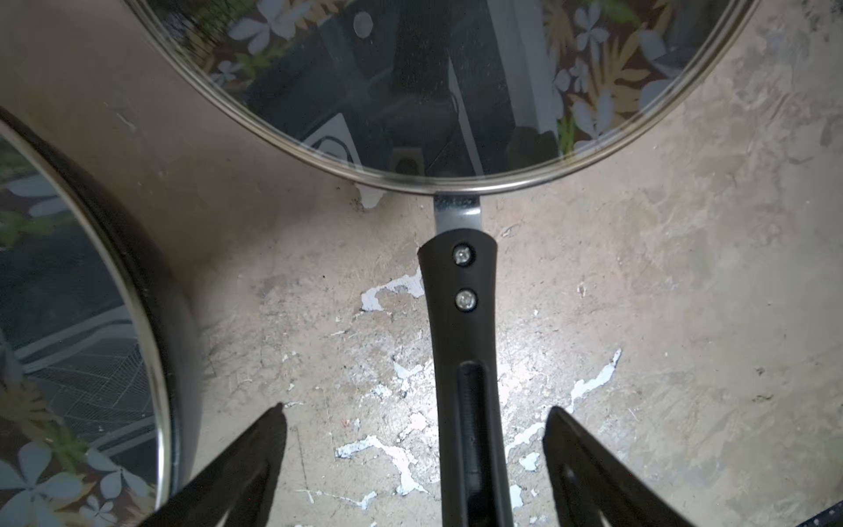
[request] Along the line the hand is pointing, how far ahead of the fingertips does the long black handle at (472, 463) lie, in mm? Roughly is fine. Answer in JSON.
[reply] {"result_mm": 9}
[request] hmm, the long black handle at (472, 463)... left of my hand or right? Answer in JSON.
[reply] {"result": "right"}
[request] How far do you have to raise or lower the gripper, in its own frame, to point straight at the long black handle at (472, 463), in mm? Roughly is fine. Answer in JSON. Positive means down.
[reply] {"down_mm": 34}
